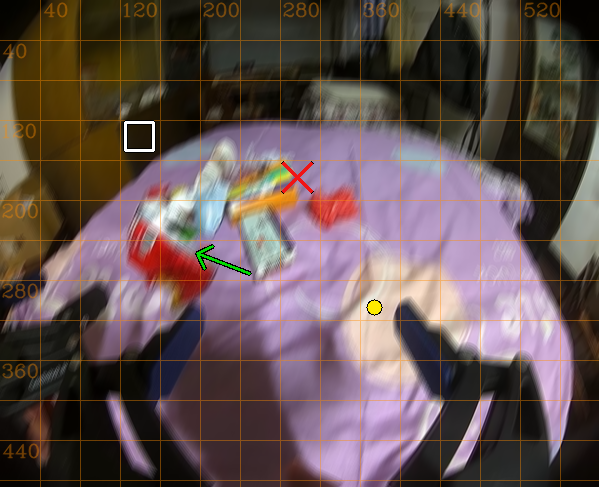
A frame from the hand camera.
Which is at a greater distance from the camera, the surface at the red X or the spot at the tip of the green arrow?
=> The surface at the red X
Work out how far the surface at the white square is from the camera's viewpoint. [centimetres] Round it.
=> 66 centimetres
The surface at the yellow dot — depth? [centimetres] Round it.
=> 21 centimetres
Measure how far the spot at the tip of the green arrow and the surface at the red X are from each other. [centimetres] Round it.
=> 24 centimetres
